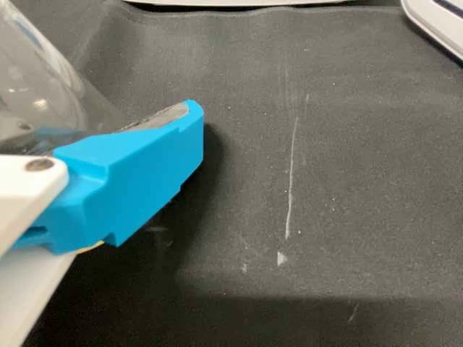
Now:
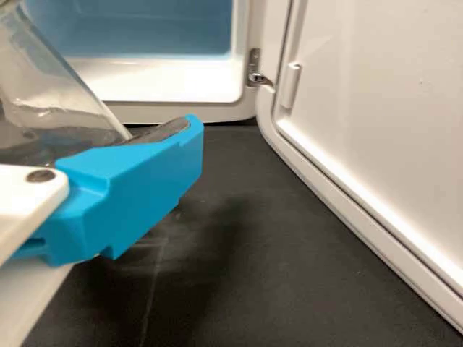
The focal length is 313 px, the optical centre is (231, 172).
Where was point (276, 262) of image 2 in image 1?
[445, 136]
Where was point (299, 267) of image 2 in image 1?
out of view
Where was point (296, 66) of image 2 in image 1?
out of view
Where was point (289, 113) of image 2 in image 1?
out of view
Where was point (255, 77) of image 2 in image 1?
out of view
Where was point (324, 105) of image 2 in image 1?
out of view
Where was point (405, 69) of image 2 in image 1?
out of view
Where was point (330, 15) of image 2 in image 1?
out of view
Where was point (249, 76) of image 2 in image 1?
out of view
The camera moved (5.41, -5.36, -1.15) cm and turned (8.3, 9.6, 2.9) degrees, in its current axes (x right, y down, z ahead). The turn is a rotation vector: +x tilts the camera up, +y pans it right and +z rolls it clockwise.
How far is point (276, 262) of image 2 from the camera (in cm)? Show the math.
Same point in image 1: (445, 136)
Lens distortion: small
Without the rotation = (445, 136) rotated by (-8.3, -9.6, -2.9) degrees = (373, 174)
Shift in x = 373 - 276 = 97 px
Pixels from centre = 373 - 231 = 142 px
Depth = (focal length * move right - pixels from centre * move ahead) / shift = (313 * 5.41 - 142 * (-1.15)) / 97 = (1693.33 - (-163.3)) / 97 = 1856.63 / 97 = 19.1 cm
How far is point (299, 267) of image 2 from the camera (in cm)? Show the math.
Same point in image 1: out of view, so can't triangulate
Depth by eye: about 19.3 cm
